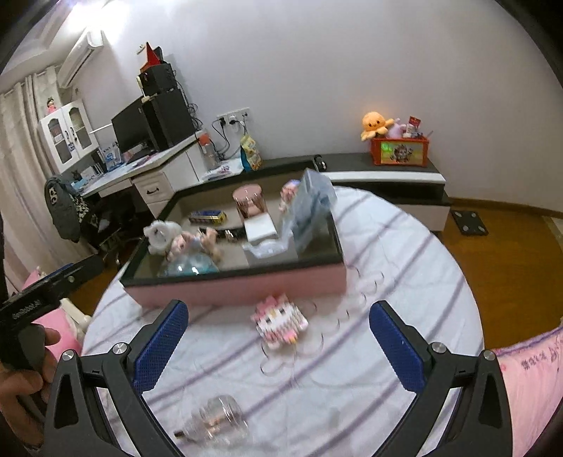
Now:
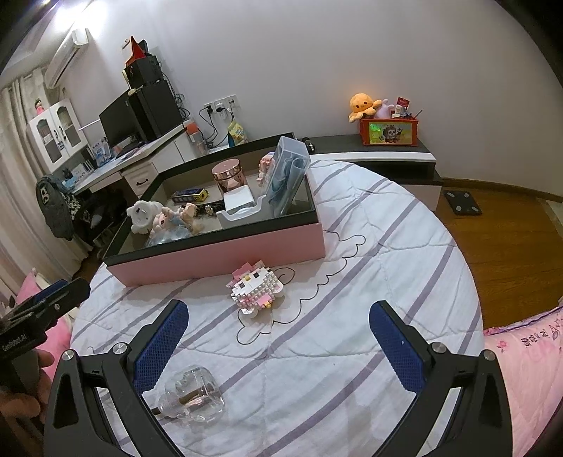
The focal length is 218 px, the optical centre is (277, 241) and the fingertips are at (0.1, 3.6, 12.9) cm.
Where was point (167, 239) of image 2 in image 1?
[187, 264]
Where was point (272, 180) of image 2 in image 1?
[296, 214]
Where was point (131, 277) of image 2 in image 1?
[147, 299]
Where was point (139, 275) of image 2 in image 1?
[157, 299]
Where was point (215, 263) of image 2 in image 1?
[238, 293]
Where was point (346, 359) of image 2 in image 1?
[363, 390]
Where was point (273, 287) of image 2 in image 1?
[299, 323]
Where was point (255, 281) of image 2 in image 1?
[282, 317]
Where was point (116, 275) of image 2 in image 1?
[132, 295]
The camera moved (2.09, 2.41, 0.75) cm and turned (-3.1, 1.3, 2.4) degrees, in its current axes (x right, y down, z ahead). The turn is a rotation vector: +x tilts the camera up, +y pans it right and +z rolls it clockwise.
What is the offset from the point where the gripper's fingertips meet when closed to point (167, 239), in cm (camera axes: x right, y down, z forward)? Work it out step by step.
Same point in image 1: (187, 264)
Lens distortion: too large to triangulate
Depth by eye ~ 26.8 cm
Right of the camera ~ -14.9 cm
Down from the camera ~ -0.3 cm
From the fingertips = (right, down, depth) - fingertips = (-14.9, -0.3, 26.8) - (0.1, 3.6, 12.9) = (-15.0, -3.9, 13.9) cm
Between the fingers? no
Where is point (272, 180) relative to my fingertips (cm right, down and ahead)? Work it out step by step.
Same point in image 1: (296, 214)
Lens distortion: too large to triangulate
Depth by eye ~ 23.3 cm
Right of the camera ~ -0.6 cm
Down from the camera ~ -6.7 cm
From the fingertips = (right, down, depth) - fingertips = (-0.6, -6.7, 23.3) - (0.1, 3.6, 12.9) = (-0.7, -10.3, 10.4) cm
Between the fingers? no
